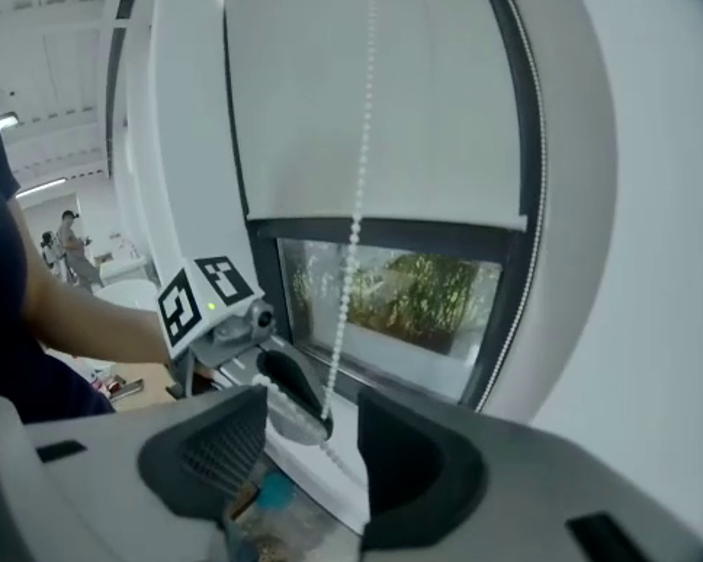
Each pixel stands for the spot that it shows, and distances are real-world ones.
* **spatial distance the spot at pixel (x=238, y=96) to the spot at pixel (x=286, y=315):** 852 millimetres
* **measured depth of the spot at pixel (x=238, y=96):** 508 millimetres
* **depth reading for the spot at pixel (x=114, y=221):** 2205 millimetres
